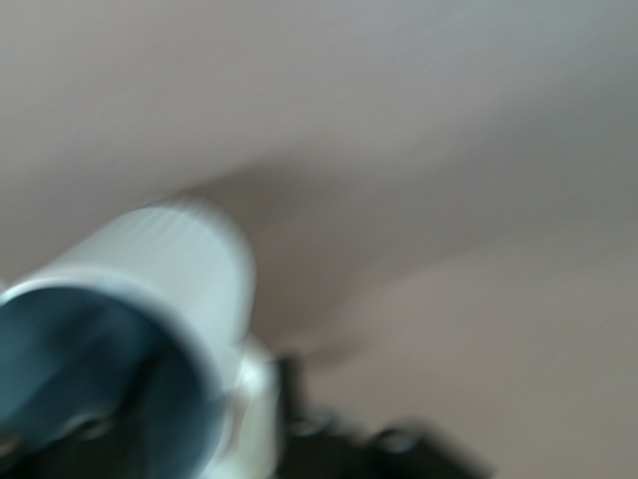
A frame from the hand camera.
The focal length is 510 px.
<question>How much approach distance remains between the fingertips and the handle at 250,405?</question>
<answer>4.7 cm</answer>
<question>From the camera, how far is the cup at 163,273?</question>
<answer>16.0 cm</answer>
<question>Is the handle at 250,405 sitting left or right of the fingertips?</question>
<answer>right</answer>
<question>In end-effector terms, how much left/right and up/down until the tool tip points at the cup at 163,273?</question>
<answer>left 1.6 cm, up 3.6 cm</answer>
